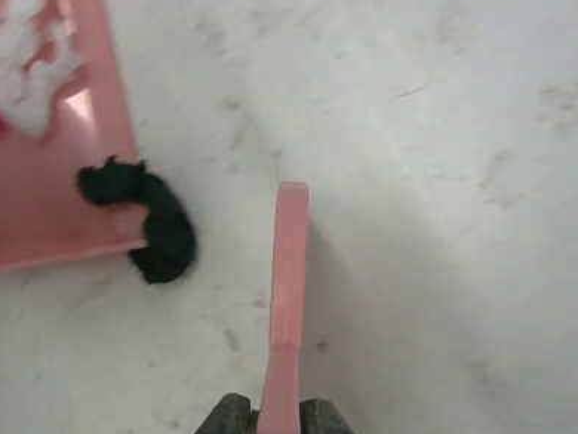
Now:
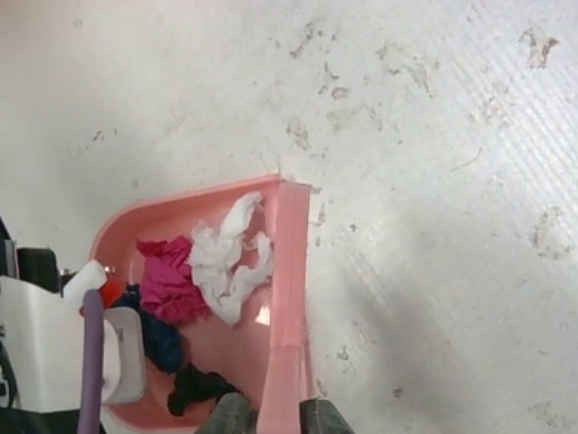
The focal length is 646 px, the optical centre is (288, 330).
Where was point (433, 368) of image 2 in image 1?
[363, 320]
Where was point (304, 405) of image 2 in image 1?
on the gripper
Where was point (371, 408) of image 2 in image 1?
hidden
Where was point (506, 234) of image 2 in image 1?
[452, 176]
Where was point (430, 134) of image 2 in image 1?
[374, 50]
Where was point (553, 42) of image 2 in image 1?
out of view
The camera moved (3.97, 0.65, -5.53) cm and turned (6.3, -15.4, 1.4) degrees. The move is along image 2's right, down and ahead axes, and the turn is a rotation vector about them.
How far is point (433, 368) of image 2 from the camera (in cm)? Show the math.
Match in image 1: (363, 320)
Lens distortion: small
Without the rotation = (363, 320) rotated by (-6.3, 15.4, -1.4) degrees = (551, 389)
Shift in x = 551 - 433 = 118 px
Pixels from centre = 551 - 288 = 263 px
Depth = (focal length * move right - pixels from centre * move ahead) / shift = (646 * 3.97 - 263 * (-5.53)) / 118 = (2564.62 - (-1454.39)) / 118 = 4019.01 / 118 = 34.1 cm
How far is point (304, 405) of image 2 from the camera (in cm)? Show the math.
Match in image 1: it moves with the camera, so can't triangulate
Depth by eye ≈ 13.2 cm
